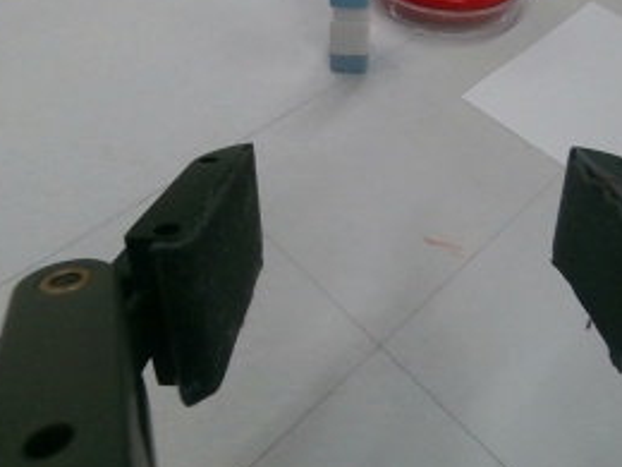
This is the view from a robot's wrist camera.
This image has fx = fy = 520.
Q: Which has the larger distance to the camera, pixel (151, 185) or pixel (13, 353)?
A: It's pixel (151, 185).
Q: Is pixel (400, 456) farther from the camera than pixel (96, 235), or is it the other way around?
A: That's pixel (96, 235).
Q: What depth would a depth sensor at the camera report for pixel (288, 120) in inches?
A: Somewhere near 8.0 inches.
